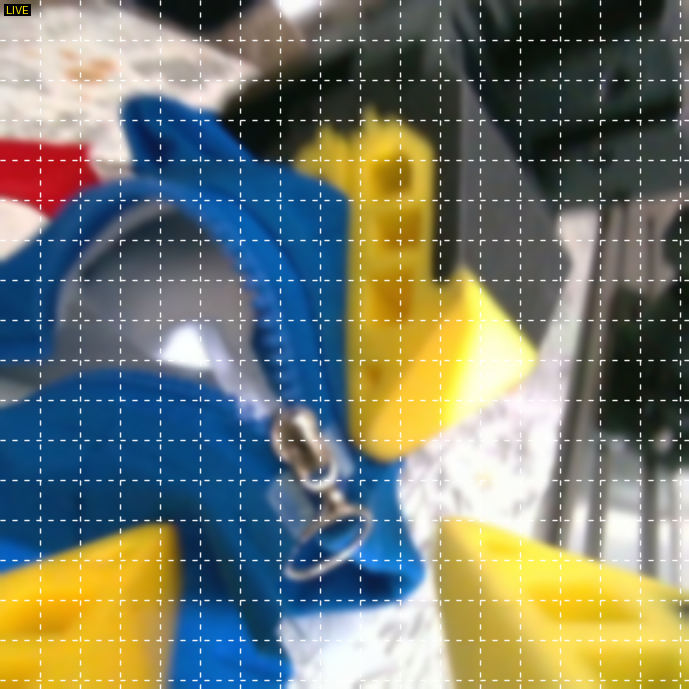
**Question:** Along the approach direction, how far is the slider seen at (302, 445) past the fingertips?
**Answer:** Around 0.8 cm

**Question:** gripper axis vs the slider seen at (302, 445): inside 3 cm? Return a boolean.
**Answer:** True

